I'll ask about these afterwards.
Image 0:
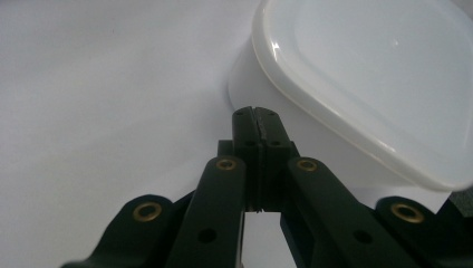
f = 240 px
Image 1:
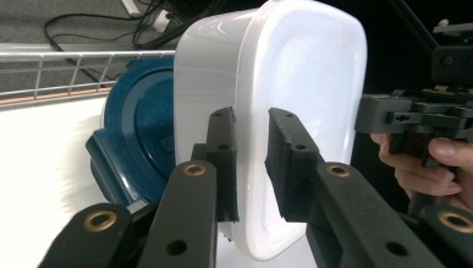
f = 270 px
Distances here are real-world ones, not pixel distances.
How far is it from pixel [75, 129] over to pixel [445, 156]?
29.4 centimeters
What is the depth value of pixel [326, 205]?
6.6 centimeters
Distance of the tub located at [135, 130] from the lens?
17.6 centimeters
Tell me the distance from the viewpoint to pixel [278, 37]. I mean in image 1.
11.0 centimeters
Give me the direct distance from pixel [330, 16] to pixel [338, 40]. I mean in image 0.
1.1 centimeters
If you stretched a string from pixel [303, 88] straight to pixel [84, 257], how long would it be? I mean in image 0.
11.8 centimeters
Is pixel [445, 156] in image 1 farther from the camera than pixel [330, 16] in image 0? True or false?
True
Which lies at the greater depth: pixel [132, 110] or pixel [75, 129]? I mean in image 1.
Pixel [75, 129]
